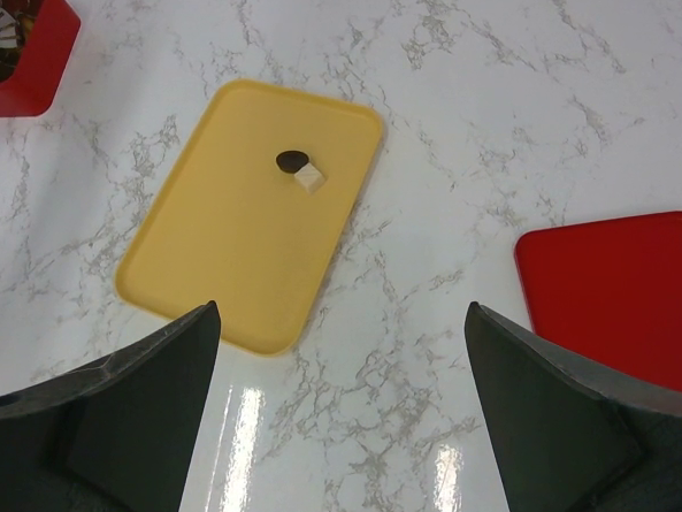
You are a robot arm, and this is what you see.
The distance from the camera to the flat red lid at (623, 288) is 42.1 centimeters.
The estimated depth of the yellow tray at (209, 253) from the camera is 49.3 centimeters.
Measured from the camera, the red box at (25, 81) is 56.6 centimeters away.
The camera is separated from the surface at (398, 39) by 57.3 centimeters.
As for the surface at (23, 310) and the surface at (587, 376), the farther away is the surface at (23, 310).
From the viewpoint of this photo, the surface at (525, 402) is 10.0 centimeters away.
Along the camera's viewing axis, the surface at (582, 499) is 7.7 centimeters out.
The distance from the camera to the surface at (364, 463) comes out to 40.2 centimeters.
